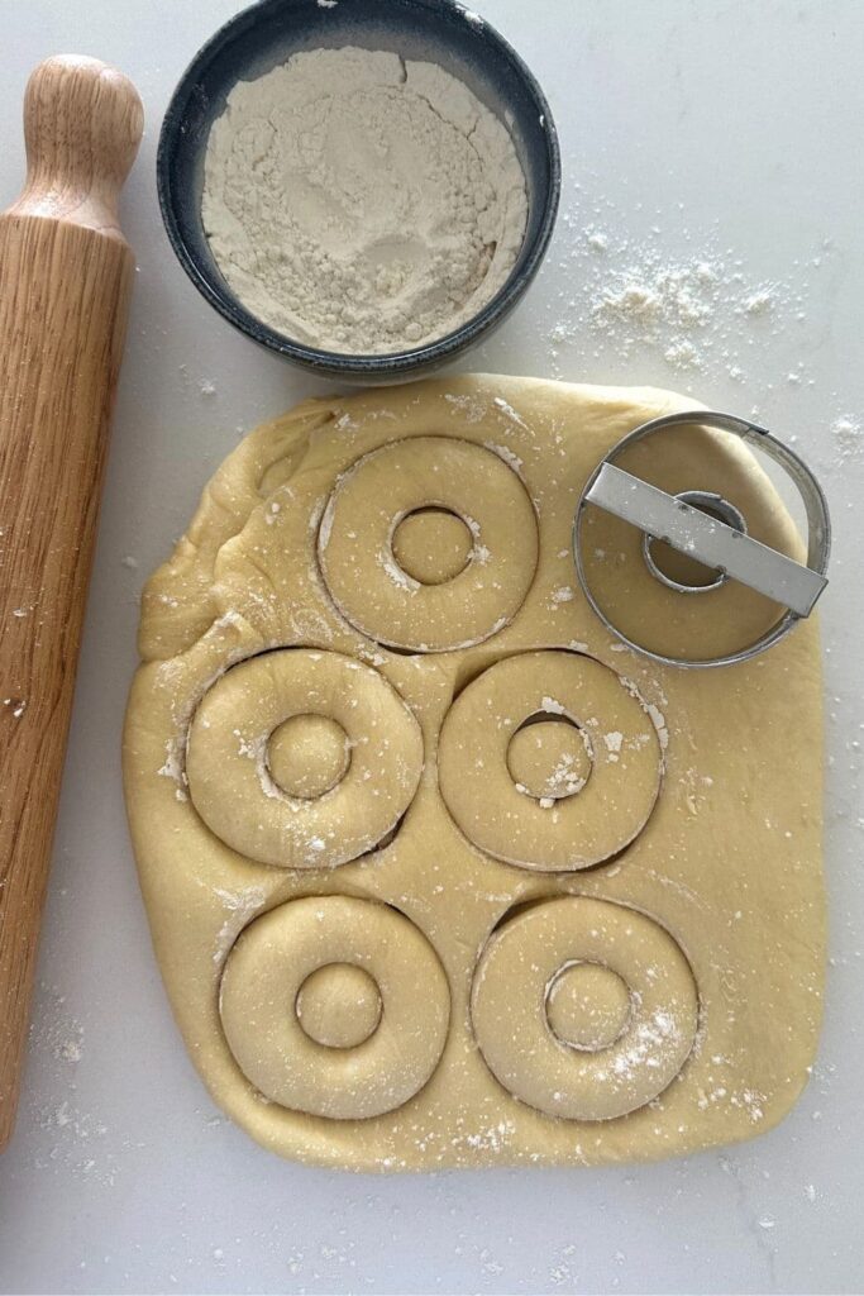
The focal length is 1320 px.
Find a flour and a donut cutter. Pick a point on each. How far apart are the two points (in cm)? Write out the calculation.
Flour: pixel (363, 201), depth ≈ 42.4 cm
Donut cutter: pixel (712, 532), depth ≈ 40.6 cm
Difference across the image ≈ 15.3 cm
Depth difference = 42.4 - 40.6 = 1.8 cm
Straight-line distance = sqrt(difference across the image^2 + depth difference^2) = sqrt(15.3^2 + 1.8^2) = 15.4 cm
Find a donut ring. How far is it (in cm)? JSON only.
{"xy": [249, 775], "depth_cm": 43.8}
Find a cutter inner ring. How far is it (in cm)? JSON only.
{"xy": [710, 510], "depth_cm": 43.3}
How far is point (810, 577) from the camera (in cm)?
40.9
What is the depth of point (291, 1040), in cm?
44.0
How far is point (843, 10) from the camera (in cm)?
47.5
